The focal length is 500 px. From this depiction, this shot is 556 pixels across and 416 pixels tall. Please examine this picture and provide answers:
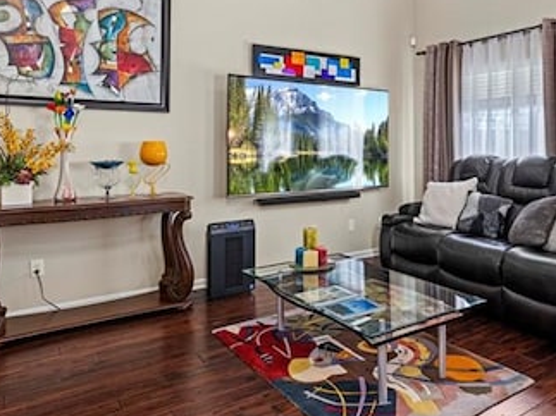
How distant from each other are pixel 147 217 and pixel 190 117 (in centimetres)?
85

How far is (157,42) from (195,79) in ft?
1.33

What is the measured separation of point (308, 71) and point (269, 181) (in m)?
1.11

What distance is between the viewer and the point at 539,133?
393cm

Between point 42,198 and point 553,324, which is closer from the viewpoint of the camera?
point 553,324

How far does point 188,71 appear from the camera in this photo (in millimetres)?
4104

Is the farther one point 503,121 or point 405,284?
point 503,121

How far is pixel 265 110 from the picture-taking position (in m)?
4.26

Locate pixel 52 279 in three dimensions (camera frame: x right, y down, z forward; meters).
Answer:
(-1.50, 0.46, 3.82)

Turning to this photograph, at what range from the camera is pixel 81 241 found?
387 cm

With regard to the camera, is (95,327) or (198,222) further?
(198,222)

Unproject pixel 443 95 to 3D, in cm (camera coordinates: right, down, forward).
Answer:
(169, -115, 475)

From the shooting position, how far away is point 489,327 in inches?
122

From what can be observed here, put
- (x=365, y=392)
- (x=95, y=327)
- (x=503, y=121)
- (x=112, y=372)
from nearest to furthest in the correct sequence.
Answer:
1. (x=365, y=392)
2. (x=112, y=372)
3. (x=95, y=327)
4. (x=503, y=121)

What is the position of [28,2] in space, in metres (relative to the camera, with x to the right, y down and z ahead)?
(-1.64, -1.39, 3.51)

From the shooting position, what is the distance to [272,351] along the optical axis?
2.97 m

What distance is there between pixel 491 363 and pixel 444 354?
12.5 inches

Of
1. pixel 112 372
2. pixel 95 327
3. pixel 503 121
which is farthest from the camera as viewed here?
pixel 503 121

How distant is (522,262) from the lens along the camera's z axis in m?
2.88

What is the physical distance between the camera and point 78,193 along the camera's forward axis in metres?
3.80

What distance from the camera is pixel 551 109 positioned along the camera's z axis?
371 centimetres

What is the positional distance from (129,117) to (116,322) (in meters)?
1.46

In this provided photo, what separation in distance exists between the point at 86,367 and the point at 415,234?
230cm
